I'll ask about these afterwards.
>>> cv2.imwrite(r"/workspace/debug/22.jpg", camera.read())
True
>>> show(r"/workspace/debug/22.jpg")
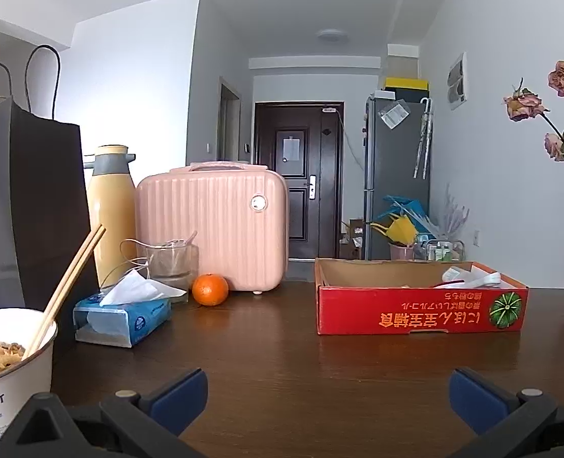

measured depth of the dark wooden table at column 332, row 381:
15.2 inches
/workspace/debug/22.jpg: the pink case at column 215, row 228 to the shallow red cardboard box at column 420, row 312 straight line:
15.9 inches
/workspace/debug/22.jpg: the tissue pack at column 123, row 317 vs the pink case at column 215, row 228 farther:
the pink case
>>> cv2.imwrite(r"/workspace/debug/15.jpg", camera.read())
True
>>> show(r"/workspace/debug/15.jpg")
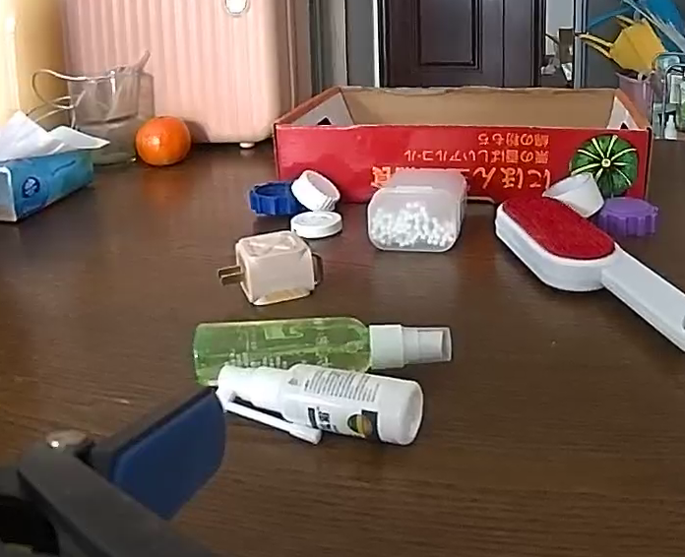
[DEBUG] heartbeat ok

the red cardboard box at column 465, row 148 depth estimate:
23.8 inches
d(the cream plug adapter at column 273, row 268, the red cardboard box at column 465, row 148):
9.0 inches
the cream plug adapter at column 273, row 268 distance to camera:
18.2 inches
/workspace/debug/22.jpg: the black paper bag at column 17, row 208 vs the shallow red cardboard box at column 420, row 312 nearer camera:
the black paper bag
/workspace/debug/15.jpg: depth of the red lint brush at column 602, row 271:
17.1 inches
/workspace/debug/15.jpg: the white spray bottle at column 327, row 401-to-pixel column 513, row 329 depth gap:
3.7 inches
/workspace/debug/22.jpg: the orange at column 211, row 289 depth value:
25.5 inches
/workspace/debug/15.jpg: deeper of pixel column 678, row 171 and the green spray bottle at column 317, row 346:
pixel column 678, row 171
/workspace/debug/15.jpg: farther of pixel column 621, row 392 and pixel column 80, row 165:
pixel column 80, row 165
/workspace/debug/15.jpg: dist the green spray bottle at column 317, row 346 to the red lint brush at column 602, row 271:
7.5 inches
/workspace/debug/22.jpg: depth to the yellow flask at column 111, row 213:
29.4 inches
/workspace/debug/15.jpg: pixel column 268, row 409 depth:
13.4 inches
